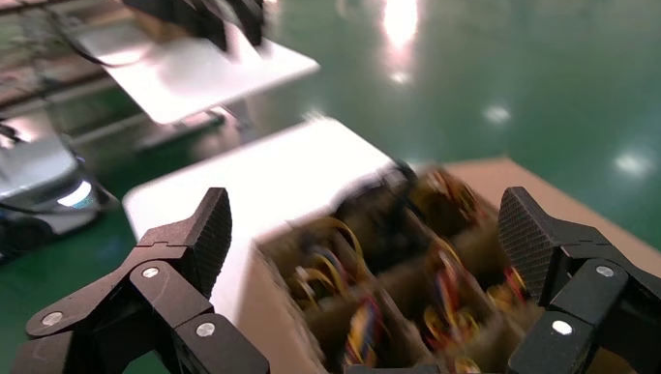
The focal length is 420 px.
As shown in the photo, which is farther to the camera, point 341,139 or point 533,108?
point 533,108

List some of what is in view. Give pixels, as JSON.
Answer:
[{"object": "box", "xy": [503, 183]}]

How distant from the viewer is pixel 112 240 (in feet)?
5.605

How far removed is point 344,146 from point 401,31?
263.8 cm

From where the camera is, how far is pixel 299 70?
143.8 centimetres

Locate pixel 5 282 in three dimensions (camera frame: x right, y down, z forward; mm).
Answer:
(-1204, 354, 1573)

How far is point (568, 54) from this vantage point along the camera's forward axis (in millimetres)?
2811

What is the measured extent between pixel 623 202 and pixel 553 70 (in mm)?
1286

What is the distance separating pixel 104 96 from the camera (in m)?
2.702

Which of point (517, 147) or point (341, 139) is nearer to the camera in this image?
point (341, 139)

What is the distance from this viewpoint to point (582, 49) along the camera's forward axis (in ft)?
9.362

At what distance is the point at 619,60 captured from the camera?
2687mm

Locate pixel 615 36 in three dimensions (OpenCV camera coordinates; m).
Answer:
(2.084, -1.102, 2.996)

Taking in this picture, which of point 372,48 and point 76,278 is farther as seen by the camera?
point 372,48

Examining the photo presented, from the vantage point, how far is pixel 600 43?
2.931 meters

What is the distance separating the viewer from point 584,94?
237.2cm

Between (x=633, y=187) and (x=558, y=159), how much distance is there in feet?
1.009

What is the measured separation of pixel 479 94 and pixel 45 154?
7.196 feet
